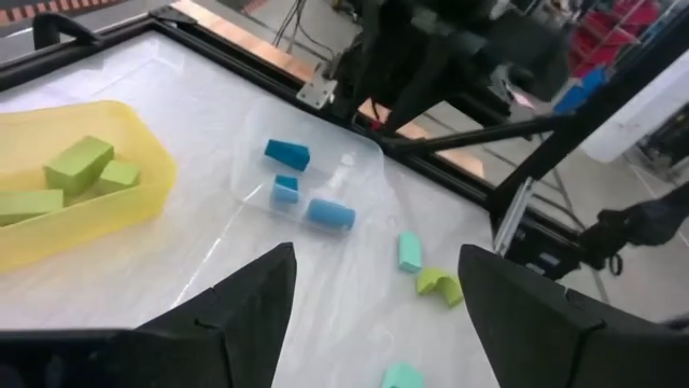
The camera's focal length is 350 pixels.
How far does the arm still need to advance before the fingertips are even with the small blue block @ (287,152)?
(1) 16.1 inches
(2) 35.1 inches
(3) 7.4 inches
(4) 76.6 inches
(1)
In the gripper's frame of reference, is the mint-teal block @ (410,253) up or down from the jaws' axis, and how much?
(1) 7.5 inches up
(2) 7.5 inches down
(2)
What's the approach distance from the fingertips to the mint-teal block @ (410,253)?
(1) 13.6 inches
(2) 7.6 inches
(1)
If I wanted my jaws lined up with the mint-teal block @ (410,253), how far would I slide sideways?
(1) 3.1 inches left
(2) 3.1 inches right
(2)
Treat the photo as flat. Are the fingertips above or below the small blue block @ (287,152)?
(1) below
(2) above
(1)
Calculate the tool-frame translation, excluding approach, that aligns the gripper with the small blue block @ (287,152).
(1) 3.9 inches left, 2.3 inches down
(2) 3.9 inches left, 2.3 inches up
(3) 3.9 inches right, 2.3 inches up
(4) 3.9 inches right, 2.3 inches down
(1)
